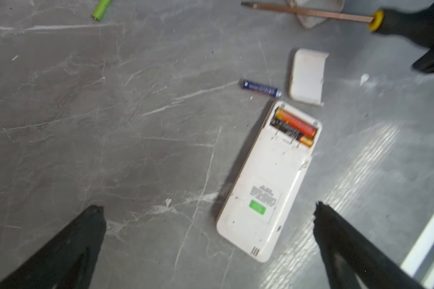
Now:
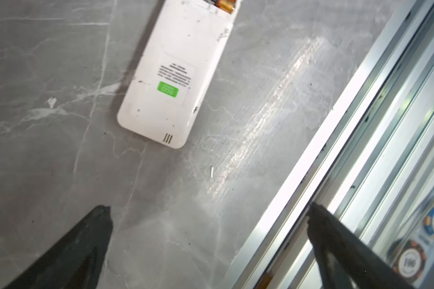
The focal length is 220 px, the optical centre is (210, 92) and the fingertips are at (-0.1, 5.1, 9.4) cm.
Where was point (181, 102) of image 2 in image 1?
[268, 220]
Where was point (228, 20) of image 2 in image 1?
[307, 153]
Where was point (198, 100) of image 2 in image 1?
[281, 220]
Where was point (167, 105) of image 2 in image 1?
[256, 221]
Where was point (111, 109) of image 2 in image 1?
[209, 214]
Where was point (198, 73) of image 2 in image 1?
[282, 196]
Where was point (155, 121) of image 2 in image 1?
[246, 234]
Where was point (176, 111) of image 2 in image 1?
[263, 227]
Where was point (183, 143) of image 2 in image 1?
[268, 258]
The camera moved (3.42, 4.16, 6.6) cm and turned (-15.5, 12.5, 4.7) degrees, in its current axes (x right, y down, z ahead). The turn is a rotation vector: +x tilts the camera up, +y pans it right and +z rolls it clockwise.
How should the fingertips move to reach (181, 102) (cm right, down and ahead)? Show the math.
Match in image 1: (268, 220)
Lens distortion: small, but non-square pixels can throw off triangulation
Depth by eye ≈ 17.2 cm
Right of the camera = (x − centre x) × depth ÷ focal length = (181 − 210) × 17.2 ÷ 220 = -2.3 cm
Down from the camera = (y − centre y) × depth ÷ focal length = (102 − 92) × 17.2 ÷ 220 = 0.8 cm
Offset = (right, down, depth) − fingertips = (-2.3, 0.8, 17.2) − (-0.1, 5.1, 9.4) = (-2.2, -4.3, 7.8) cm
If I closed now, would that point be between the fingertips? no
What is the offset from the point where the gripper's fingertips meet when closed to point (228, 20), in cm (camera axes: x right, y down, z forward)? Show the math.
Match in image 1: (307, 153)
Lens distortion: small, but non-square pixels can throw off triangulation
Depth by eye ≈ 17.9 cm
Right of the camera ≈ 1.4 cm
Down from the camera ≈ -5.5 cm
Offset = (right, down, depth) − fingertips = (1.4, -5.5, 17.9) − (-0.1, 5.1, 9.4) = (1.5, -10.6, 8.5) cm
If I closed now, would that point be between the fingertips? no
